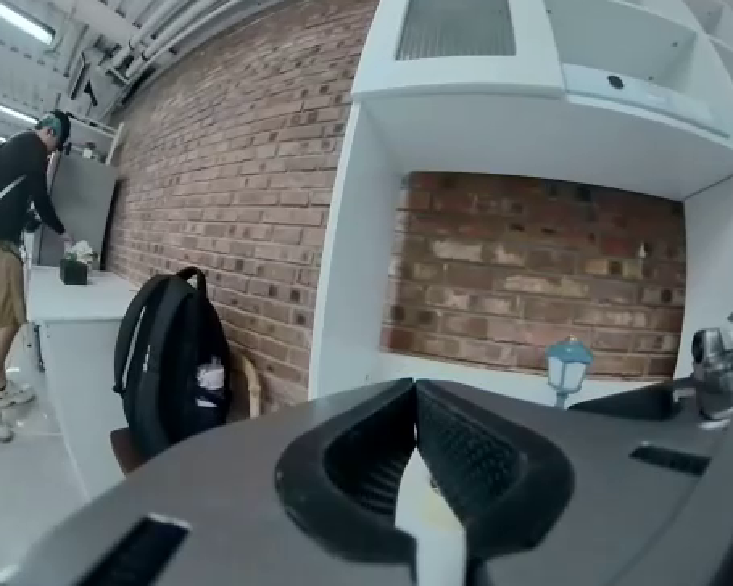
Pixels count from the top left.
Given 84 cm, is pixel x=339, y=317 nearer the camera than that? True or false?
true
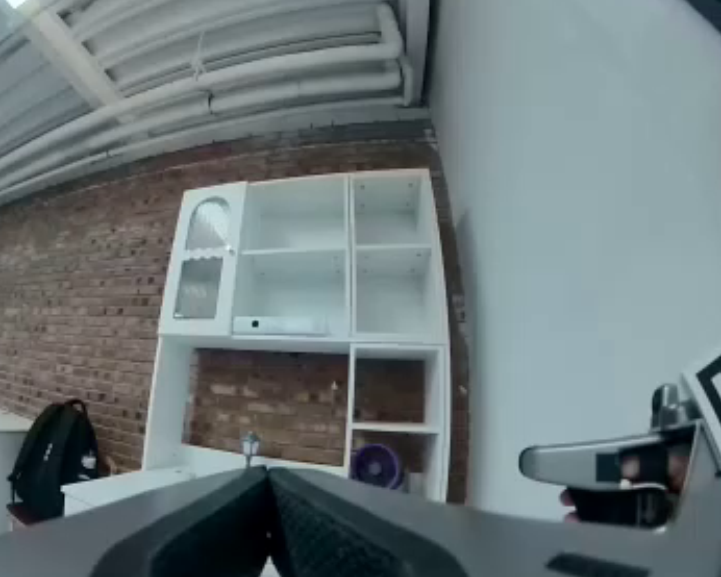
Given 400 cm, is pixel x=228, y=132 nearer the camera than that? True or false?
true
